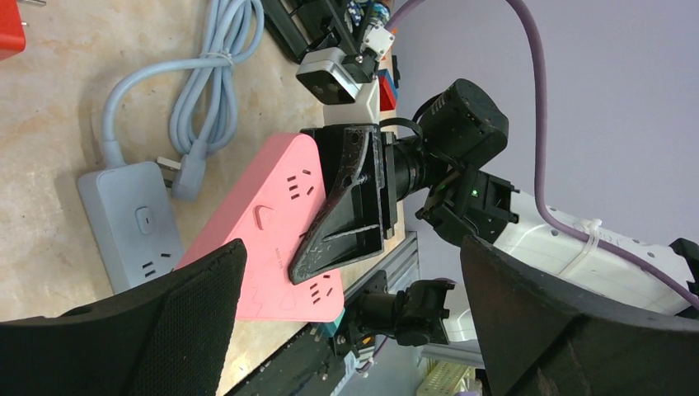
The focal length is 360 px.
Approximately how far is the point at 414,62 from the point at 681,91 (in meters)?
0.466

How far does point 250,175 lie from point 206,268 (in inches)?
5.31

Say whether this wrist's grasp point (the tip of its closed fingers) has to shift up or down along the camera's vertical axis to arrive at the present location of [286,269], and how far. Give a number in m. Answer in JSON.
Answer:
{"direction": "down", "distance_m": 0.029}

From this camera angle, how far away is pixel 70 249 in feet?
0.735

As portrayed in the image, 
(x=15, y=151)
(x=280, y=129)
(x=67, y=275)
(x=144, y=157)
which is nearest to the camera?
(x=15, y=151)

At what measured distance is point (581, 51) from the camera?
630 mm

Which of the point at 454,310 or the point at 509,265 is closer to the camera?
the point at 509,265

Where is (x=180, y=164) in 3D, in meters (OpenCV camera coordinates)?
(-0.134, -0.026, 0.273)

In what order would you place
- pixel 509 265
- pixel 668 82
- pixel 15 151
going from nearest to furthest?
1. pixel 509 265
2. pixel 15 151
3. pixel 668 82

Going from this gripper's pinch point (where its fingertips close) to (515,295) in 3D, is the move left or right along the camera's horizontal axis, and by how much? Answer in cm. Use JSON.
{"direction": "right", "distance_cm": 4.5}

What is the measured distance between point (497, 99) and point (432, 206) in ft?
1.535

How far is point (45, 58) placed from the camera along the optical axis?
21.4 cm

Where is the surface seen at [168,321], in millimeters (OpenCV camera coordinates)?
(-44, 29, 83)

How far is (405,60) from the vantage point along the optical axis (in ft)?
2.536

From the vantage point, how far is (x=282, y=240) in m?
0.239

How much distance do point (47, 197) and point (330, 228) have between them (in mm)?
177

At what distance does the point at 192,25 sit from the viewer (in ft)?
1.004

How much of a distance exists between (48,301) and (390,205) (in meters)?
0.235

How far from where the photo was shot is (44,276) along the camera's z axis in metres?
0.213

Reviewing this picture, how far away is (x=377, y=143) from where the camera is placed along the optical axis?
268 millimetres

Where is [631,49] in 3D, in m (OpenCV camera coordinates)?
(0.470, -0.253, 0.599)

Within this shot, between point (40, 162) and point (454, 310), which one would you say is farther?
point (454, 310)

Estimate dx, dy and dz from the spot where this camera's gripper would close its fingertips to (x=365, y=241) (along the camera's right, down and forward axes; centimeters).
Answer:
(0.8, 1.5, 13.5)

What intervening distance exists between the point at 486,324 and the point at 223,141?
25.2 centimetres

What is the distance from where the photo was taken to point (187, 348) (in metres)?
0.093

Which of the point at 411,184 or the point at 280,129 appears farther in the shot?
the point at 280,129

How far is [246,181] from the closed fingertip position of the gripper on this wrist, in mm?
113
